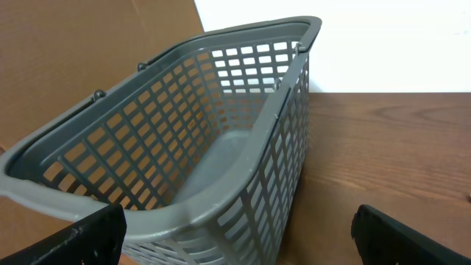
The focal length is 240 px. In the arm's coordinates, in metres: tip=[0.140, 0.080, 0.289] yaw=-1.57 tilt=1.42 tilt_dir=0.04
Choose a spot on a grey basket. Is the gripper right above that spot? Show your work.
Grey basket: pixel (180, 146)
Spot straight below the gripper: below the picture
Offset right in the picture ≈ -0.166 m
Offset up in the picture ≈ 0.324 m
Picture right, in the arm's axes = (cos(yaw), sin(yaw)) = (cos(-1.57), sin(-1.57)) = (0.001, -1.000)
Picture up, in the arm's axes = (-sin(yaw), cos(yaw)) = (1.000, 0.001)
Move = offset right * picture right + offset up * picture up = -0.166 * (0.001, -1.000) + 0.324 * (1.000, 0.001) = (0.324, 0.166) m
Goal = tip + move = (0.140, 0.080) + (0.324, 0.166) = (0.464, 0.246) m
Length of the move = sqrt(0.324^2 + 0.166^2) = 0.364 m
Lined up (within 0.02 m)? 0.364 >= 0.02, so no
